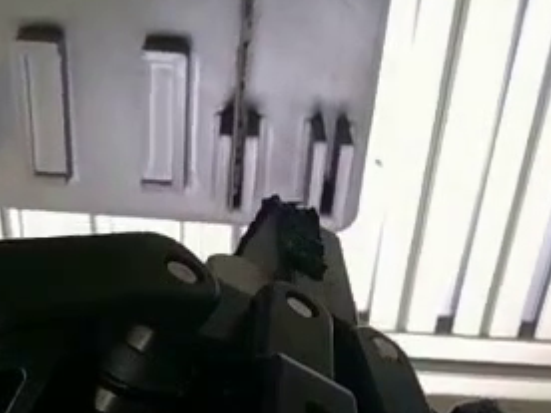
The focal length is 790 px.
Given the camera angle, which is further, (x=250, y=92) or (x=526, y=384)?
(x=526, y=384)

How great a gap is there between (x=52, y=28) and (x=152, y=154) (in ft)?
0.19

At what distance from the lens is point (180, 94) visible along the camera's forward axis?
0.994 feet

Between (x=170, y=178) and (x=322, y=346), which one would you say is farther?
(x=170, y=178)

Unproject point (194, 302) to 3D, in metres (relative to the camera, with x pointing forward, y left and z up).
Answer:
(0.104, 0.011, -0.013)

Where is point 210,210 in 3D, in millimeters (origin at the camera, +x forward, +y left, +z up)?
(331, 27, -2)

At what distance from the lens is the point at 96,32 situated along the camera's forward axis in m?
0.30

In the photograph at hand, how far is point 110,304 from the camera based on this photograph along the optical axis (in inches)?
3.75

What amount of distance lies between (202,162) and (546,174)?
0.14 metres

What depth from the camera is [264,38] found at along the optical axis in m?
0.30

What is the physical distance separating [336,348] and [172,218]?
8.51 inches

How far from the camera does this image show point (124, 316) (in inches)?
3.85

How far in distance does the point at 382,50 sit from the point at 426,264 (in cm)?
10.1

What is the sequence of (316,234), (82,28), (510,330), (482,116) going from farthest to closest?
(510,330) > (482,116) > (82,28) > (316,234)

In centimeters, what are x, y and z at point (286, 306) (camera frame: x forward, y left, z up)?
(11.6, -0.2, -1.5)

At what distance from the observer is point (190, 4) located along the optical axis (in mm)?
297

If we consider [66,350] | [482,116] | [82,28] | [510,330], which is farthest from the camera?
[510,330]

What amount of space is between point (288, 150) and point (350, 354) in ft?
0.67

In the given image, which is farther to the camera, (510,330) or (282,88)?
(510,330)

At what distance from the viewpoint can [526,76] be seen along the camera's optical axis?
31.7cm

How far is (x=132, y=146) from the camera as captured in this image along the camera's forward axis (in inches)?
12.54

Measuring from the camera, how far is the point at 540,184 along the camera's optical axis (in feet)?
1.11

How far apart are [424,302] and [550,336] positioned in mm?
64
